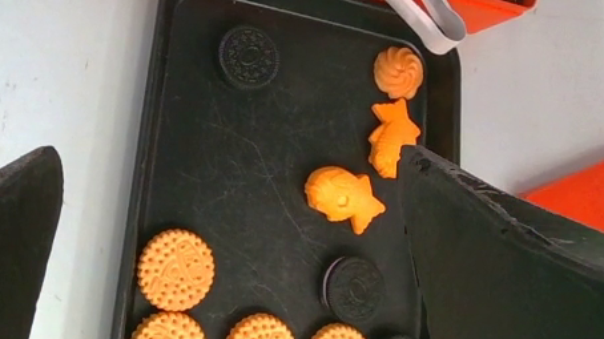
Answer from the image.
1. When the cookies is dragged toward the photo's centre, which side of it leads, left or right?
right
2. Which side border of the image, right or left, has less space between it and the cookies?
left
